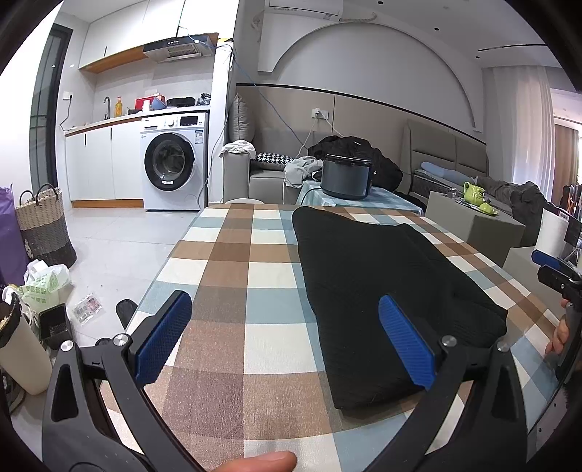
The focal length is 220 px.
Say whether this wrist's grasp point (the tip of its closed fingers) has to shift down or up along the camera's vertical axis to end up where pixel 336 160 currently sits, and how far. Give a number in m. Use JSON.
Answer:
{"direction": "up", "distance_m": 0.394}

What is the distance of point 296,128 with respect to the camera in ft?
7.47

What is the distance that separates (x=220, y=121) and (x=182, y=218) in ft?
3.10

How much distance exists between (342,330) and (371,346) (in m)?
0.04

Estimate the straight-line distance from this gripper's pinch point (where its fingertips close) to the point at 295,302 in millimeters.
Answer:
170

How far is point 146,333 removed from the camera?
0.07 metres

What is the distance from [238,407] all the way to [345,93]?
2.76 meters

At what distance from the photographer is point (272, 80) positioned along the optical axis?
209.9 cm

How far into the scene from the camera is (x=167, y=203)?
193.8cm

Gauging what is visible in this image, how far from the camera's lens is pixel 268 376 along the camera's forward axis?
0.582 feet

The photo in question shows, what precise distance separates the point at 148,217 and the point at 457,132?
13.338ft

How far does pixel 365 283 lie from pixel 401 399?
0.573ft

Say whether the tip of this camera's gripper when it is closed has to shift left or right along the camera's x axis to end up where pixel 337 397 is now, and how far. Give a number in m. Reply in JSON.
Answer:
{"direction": "right", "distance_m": 0.045}

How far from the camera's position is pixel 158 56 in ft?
5.43

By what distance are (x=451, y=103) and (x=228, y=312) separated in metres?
3.69

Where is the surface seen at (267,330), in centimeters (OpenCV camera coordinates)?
(-2.0, 12.0, 23.5)

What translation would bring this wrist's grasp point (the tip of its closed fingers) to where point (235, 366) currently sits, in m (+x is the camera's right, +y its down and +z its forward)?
(-0.048, 0.104, 0.053)

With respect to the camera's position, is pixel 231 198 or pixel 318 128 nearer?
pixel 231 198

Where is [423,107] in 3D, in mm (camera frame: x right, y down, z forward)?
(1860, -1588, 2221)

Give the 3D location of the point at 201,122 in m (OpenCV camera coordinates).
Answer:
(-0.739, -0.922, 1.728)

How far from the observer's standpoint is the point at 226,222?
52.7cm

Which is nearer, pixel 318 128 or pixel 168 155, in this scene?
pixel 168 155

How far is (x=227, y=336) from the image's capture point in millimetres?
220

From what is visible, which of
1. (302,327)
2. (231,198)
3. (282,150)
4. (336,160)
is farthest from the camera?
(282,150)

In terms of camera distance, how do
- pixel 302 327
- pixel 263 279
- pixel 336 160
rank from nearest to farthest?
pixel 302 327, pixel 263 279, pixel 336 160

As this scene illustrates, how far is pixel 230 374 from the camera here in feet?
0.57
